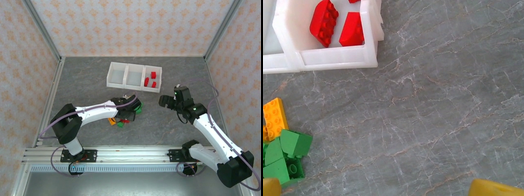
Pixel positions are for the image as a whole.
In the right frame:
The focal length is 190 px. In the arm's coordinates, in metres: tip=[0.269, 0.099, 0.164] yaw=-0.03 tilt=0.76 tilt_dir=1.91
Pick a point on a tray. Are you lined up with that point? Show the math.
Tray: pixel (338, 58)
Going straight down, the gripper lands at: (415, 173)
Error right in the image ≈ -0.086 m
Error up in the image ≈ 0.146 m
Image right, in the arm's axes = (cos(yaw), sin(yaw)) = (cos(-0.03), sin(-0.03)) = (1.000, -0.030)
Image up, in the arm's axes = (-sin(yaw), cos(yaw)) = (0.030, 1.000)
Move = error right × image right + error up × image up = -0.086 × (1.000, -0.030) + 0.146 × (0.030, 1.000) = (-0.082, 0.149) m
New position = tip + move = (0.269, 0.099) + (-0.082, 0.149) = (0.187, 0.248) m
Distance to move = √((-0.082)² + 0.149²) = 0.170 m
Lined up (within 0.02 m)? 0.170 ≥ 0.02, so no
